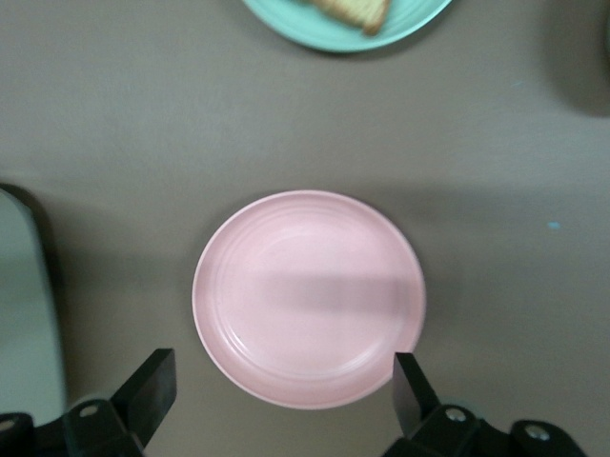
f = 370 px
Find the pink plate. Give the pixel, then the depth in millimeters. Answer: <309, 296>, 337 millimeters
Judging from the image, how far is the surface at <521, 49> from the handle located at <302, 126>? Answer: No handle in view, so I can't say.
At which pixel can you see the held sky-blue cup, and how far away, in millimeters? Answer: I can't see the held sky-blue cup here.
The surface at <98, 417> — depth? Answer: The surface at <98, 417> sits about 102 millimeters away.
